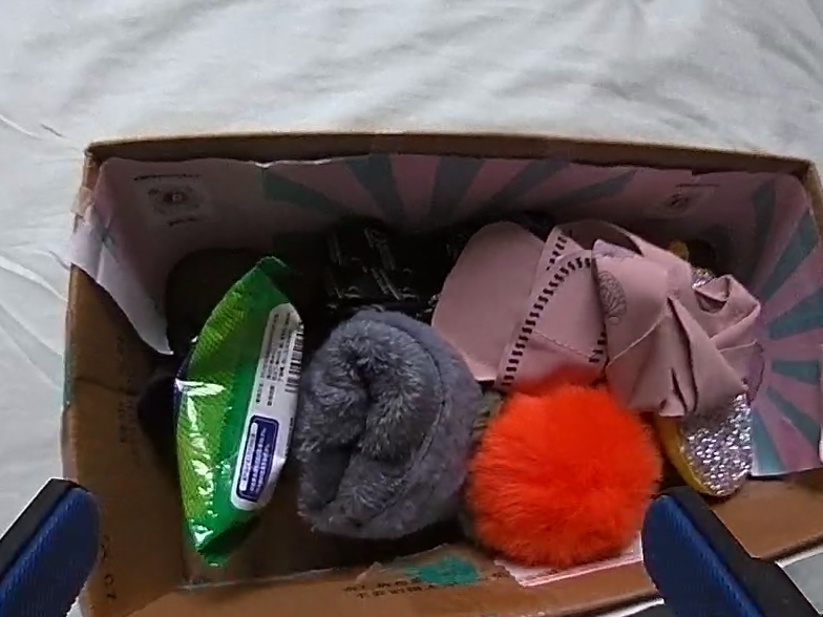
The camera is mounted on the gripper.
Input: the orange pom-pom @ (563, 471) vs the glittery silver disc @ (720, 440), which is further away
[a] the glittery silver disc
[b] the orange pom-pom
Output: a
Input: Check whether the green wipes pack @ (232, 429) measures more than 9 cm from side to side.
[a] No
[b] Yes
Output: a
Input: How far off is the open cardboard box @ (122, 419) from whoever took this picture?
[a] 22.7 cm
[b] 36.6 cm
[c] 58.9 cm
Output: a
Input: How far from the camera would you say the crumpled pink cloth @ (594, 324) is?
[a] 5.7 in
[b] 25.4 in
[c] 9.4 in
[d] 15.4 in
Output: c
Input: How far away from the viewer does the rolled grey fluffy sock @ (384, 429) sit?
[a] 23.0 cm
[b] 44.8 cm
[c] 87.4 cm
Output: a
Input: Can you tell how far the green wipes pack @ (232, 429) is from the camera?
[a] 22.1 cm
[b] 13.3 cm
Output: a
